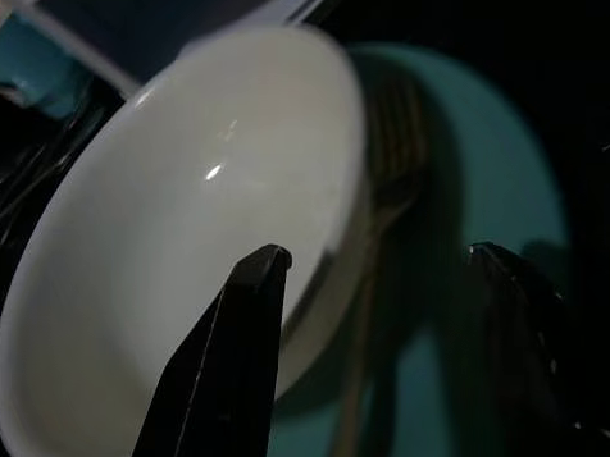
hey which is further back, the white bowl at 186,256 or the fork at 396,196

white bowl

